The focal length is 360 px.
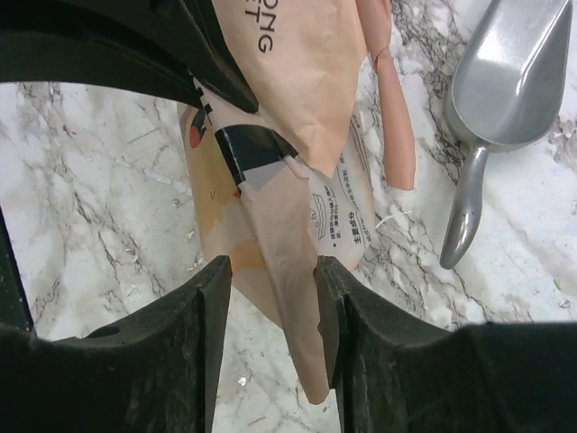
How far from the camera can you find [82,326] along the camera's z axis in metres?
0.29

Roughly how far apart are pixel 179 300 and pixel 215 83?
3.29 inches

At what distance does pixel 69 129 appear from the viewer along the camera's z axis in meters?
0.30

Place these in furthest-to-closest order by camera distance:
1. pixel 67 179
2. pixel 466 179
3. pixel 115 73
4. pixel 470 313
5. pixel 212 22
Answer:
1. pixel 67 179
2. pixel 470 313
3. pixel 466 179
4. pixel 212 22
5. pixel 115 73

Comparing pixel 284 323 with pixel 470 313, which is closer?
pixel 284 323

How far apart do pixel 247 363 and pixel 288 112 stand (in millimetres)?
206

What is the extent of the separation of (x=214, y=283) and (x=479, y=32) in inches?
11.78

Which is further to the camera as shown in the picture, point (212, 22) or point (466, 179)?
point (466, 179)

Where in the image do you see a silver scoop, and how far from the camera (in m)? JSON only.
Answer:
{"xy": [509, 81], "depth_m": 0.296}

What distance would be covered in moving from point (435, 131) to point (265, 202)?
8.51 inches

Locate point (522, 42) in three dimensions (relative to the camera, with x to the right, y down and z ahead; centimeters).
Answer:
(18.8, -14.2, 28.4)

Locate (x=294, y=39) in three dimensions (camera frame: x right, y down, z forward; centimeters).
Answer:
(0.2, -7.7, 15.3)

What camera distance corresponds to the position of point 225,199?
193mm

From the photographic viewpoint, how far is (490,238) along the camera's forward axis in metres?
0.29

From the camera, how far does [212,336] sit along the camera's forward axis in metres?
0.10

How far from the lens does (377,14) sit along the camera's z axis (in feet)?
0.48

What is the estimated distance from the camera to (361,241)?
0.20 m

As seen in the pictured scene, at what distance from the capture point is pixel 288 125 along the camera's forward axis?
0.17 m
